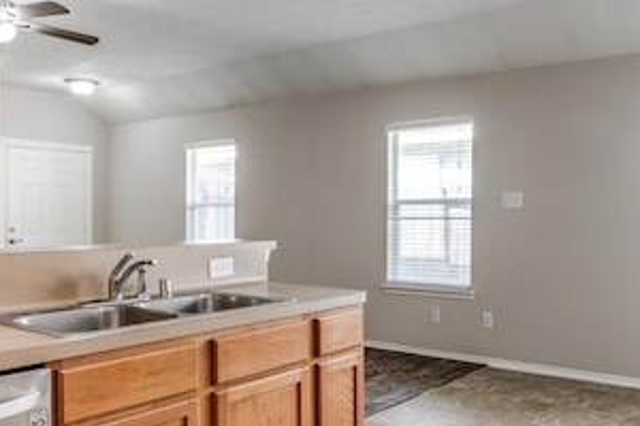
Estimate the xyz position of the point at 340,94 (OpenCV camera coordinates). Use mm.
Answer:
(242, -1209, 6462)

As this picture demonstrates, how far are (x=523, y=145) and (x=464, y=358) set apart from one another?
1.94 meters

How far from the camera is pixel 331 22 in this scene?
5233 millimetres

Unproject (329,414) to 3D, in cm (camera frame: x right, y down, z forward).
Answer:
(6, 84, 267)

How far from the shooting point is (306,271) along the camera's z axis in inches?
267

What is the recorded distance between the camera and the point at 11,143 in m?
8.21

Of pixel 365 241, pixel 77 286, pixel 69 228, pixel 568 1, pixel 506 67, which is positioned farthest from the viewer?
pixel 69 228

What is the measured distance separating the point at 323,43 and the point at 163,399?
4423 mm

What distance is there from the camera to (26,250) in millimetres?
2482

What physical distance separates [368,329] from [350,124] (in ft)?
6.69

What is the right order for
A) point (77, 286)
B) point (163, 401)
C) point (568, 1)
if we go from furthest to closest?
point (568, 1)
point (77, 286)
point (163, 401)

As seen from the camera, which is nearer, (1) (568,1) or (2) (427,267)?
(1) (568,1)

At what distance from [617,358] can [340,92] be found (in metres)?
3.65

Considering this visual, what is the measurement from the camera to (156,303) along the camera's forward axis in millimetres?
2688

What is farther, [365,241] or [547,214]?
[365,241]

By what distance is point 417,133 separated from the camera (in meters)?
5.93

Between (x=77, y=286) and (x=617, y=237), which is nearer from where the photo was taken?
(x=77, y=286)

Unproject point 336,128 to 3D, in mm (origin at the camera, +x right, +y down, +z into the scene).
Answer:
(201, -864, 6496)

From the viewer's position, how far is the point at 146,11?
205 inches

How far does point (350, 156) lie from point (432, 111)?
103 cm

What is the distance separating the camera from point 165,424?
7.03ft

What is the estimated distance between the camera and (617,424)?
3.73 m

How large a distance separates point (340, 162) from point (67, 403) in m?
4.77
